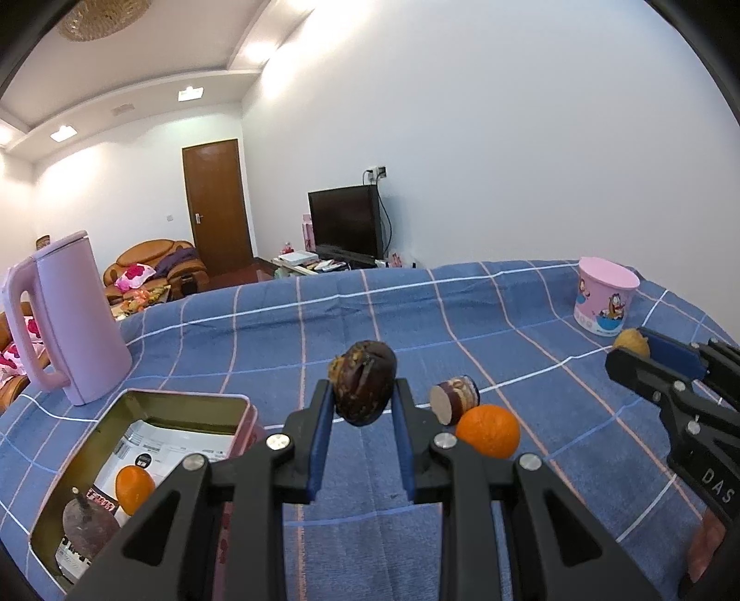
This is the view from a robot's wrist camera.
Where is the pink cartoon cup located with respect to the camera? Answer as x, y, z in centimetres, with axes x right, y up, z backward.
(30.7, 3.3, -26.8)
